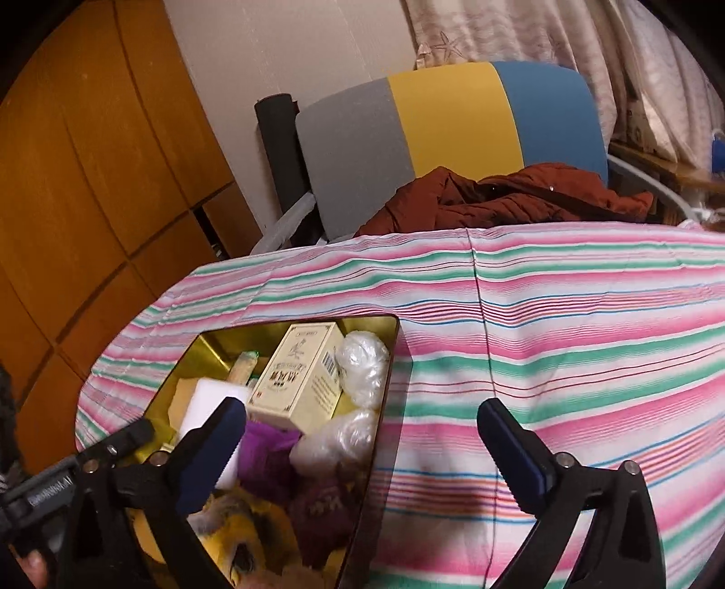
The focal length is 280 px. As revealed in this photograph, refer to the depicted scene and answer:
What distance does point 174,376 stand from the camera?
0.278 meters

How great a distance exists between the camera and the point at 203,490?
66 millimetres

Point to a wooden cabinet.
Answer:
(91, 181)

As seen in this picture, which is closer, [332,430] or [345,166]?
[332,430]

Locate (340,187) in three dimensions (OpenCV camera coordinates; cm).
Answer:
(-7.0, -45.2, 90.0)

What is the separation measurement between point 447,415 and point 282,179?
110.5 centimetres

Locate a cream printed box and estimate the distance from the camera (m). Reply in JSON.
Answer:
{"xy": [299, 376], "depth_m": 0.204}

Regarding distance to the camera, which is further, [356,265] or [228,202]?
[228,202]

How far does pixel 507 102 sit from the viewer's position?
592 mm

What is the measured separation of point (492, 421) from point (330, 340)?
159mm

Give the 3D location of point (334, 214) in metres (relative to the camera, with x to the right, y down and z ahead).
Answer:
(-0.094, -0.370, 0.960)

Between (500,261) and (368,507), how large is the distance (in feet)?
0.993

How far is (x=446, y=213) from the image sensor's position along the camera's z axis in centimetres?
49.2

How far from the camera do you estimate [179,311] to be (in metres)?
0.540

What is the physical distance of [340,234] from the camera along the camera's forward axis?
997mm

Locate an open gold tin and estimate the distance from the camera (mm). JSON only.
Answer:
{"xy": [213, 345], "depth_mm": 329}

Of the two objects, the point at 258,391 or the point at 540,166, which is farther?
the point at 540,166

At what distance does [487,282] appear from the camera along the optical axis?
0.288 meters

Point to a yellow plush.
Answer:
(245, 544)

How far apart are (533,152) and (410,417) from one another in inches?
36.20

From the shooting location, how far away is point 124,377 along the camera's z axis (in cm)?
41.2

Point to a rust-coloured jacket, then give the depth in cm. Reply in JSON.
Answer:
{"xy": [499, 195], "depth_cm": 47.1}
